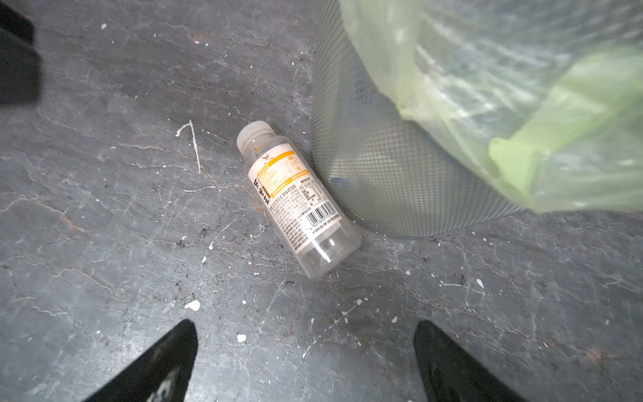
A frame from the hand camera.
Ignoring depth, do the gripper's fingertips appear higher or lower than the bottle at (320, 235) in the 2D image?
lower

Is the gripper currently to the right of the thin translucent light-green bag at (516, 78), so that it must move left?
no

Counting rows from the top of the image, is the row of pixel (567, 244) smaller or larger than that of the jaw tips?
smaller

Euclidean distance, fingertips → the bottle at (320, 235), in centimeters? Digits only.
9.0

